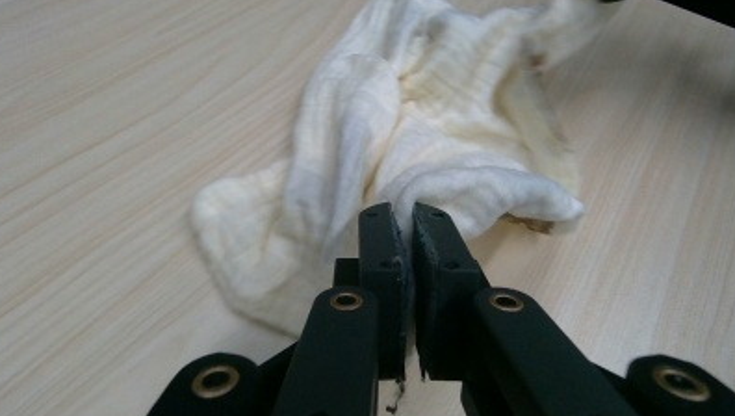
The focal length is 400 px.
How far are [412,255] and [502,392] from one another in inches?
1.67

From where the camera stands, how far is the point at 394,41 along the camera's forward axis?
0.735 ft

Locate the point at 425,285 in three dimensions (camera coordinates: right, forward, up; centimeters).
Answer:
(1.2, 8.4, -1.6)

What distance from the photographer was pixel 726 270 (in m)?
0.192

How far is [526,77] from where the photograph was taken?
0.698ft

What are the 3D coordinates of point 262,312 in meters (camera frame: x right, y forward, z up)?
(-0.042, 0.161, -0.042)

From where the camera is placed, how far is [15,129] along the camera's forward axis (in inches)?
8.05

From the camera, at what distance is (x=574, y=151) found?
0.228 meters

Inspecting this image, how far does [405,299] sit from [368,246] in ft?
0.046

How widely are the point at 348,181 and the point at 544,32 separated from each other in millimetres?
125

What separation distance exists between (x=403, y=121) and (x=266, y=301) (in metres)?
0.107

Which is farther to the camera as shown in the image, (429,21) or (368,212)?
(429,21)

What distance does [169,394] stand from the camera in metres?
0.054

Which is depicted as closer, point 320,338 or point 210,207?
point 320,338

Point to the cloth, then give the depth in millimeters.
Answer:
(409,110), 208 millimeters

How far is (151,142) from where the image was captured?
0.677 ft

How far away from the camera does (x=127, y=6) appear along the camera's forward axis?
0.890ft
